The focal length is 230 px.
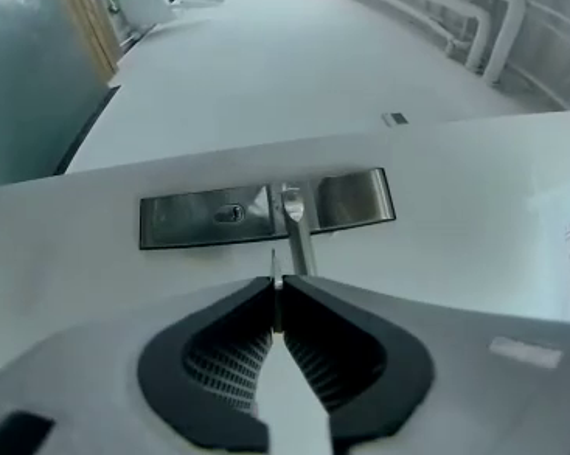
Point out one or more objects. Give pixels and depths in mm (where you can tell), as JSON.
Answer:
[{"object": "brushed-steel door lock plate", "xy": [193, 221], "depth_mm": 271}, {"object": "thin silver metal key", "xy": [272, 263]}, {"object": "keyhole", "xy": [229, 213], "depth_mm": 271}]

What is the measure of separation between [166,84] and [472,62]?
1796 millimetres

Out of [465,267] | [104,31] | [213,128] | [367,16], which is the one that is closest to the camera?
[465,267]

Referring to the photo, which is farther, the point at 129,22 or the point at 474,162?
the point at 129,22

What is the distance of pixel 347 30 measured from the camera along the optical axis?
123.6 centimetres

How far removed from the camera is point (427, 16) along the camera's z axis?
1.10 m

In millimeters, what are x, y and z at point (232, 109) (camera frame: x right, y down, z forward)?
(-227, -503, 900)

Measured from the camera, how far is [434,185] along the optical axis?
0.28 m

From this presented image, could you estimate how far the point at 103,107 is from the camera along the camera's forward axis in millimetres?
1030

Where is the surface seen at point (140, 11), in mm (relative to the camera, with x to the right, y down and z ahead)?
(-1408, -2014, 1384)

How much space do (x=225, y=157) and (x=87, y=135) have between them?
1196 mm

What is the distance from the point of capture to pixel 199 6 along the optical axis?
1595 mm

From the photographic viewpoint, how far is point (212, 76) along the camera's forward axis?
104.7cm

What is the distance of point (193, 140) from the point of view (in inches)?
32.54

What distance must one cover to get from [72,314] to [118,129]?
3.364 ft

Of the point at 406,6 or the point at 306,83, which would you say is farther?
the point at 406,6

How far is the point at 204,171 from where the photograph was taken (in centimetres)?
28.2

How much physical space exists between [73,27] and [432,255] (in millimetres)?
1872
